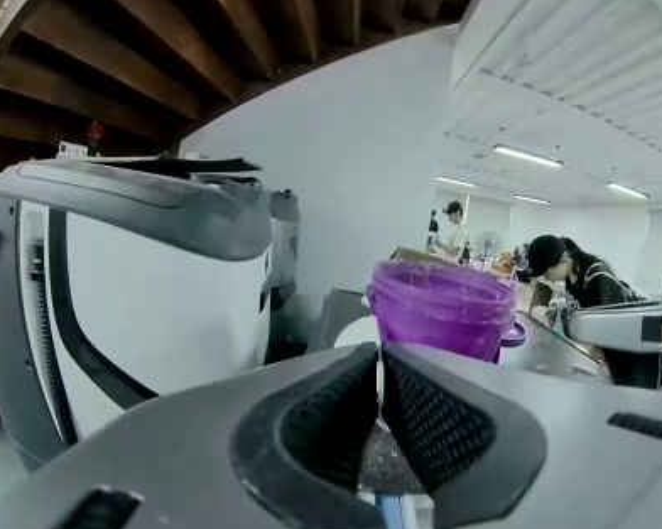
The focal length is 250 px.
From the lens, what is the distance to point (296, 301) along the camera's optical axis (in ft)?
5.344

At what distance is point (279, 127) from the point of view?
1.406 m

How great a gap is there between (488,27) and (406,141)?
37.34 inches

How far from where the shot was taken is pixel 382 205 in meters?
1.486

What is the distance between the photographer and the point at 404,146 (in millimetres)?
1395

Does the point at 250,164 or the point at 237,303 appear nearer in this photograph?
the point at 237,303

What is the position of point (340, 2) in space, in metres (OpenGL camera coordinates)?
(-0.008, 1.270, -0.856)

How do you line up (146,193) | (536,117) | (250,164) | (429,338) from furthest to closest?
1. (536,117)
2. (250,164)
3. (146,193)
4. (429,338)

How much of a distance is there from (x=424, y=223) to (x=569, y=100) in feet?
7.070

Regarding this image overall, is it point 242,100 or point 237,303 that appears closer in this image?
point 237,303

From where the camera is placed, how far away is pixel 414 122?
4.443 ft

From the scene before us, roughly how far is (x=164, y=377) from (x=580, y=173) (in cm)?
527.5

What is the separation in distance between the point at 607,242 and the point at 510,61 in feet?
14.707

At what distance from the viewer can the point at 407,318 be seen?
0.729 ft

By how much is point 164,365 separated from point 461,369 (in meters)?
0.422

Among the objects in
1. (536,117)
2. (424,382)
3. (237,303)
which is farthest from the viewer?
(536,117)

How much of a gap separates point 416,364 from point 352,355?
2.8cm

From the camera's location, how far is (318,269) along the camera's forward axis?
5.220ft

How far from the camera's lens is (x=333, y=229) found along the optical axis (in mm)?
1527

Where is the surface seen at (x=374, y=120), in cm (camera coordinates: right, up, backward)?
(24.3, 86.6, -135.9)

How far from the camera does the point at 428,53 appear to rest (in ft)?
4.002

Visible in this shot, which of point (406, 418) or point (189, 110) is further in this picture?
point (189, 110)

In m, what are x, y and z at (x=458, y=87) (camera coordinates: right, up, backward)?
(1.117, 1.578, -1.735)
